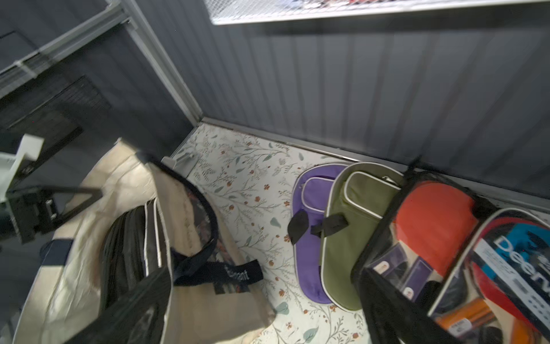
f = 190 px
In the wrist camera view, aligning the jaws with the close canvas bag @ (62, 305) takes a move of 31.5 centimetres to the left and 21.6 centimetres down.
Distance from the fingertips to the purple case @ (314, 183): 39.4 centimetres.
Moving straight along its axis, the tool tip reaches the level of the close canvas bag @ (62, 305) after 11.1 centimetres.
